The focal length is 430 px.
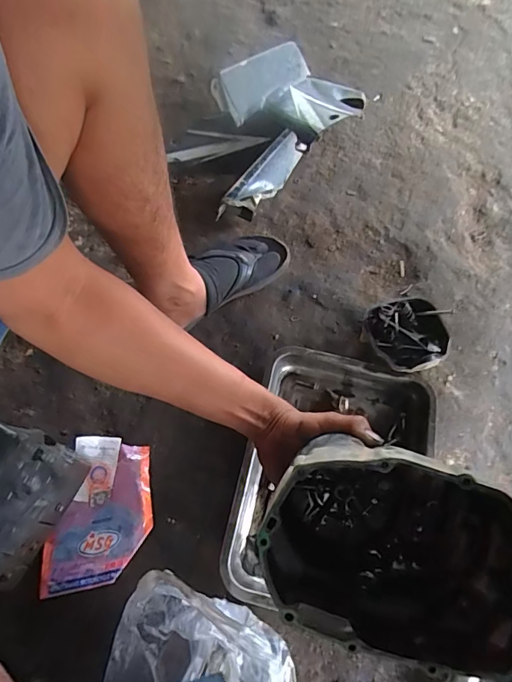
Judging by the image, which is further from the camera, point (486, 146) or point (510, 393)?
point (486, 146)

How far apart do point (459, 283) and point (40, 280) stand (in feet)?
2.280

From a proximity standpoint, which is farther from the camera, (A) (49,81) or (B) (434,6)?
(B) (434,6)

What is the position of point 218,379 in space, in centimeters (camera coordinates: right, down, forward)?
(-4.2, 4.2, 47.9)

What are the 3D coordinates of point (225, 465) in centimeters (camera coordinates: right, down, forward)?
(-4.5, 18.4, 64.4)

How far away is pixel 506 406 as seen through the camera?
688mm

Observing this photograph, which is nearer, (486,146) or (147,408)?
(147,408)

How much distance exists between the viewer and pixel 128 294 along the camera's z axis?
1.393ft

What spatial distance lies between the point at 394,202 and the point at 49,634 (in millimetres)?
894

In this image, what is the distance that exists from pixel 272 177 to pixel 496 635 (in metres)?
0.721

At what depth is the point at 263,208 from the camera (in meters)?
0.833

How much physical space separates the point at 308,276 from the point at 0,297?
20.94 inches

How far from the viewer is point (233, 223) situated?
2.712 feet

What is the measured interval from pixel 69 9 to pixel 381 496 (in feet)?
1.605

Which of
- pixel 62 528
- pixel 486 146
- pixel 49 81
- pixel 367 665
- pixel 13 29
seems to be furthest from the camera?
pixel 486 146

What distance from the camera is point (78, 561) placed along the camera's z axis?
1.930 ft

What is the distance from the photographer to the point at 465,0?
44.60 inches

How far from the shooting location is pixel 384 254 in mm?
816

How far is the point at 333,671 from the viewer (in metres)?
0.550

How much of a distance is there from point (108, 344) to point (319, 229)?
0.537 meters

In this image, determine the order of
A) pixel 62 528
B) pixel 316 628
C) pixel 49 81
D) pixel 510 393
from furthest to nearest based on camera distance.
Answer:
1. pixel 510 393
2. pixel 62 528
3. pixel 316 628
4. pixel 49 81

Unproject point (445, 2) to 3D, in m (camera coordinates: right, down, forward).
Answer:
(0.483, -0.862, 1.092)

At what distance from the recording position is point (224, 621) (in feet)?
1.541
